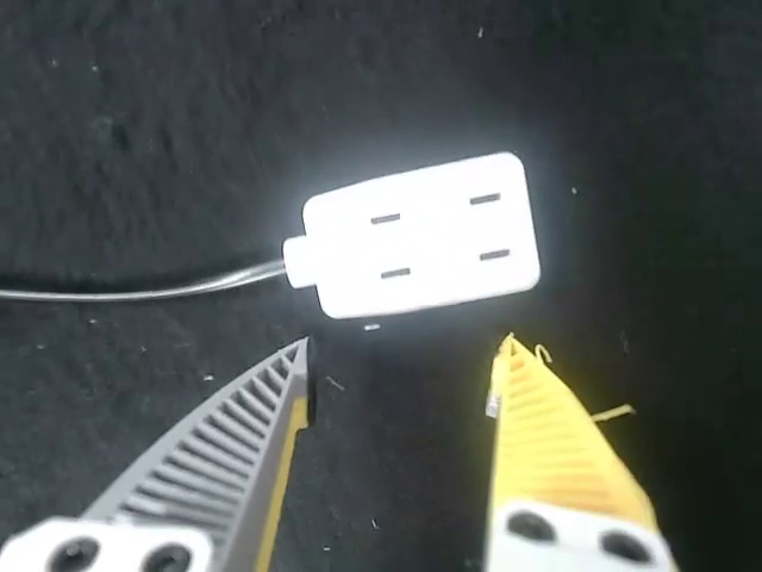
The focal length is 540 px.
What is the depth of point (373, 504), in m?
0.141
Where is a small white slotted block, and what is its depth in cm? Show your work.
Pixel: (430, 237)
Endpoints: (285, 264), (532, 218)
Span in the image = sqrt((532 - 285)^2 + (264 - 218)^2) = 251 px
Real span ≈ 5.7 cm
Distance = focal length * real span / span in the image = 540 * 5.7 / 251 = 12.3 cm
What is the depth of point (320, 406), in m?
0.140
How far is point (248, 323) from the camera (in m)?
0.140
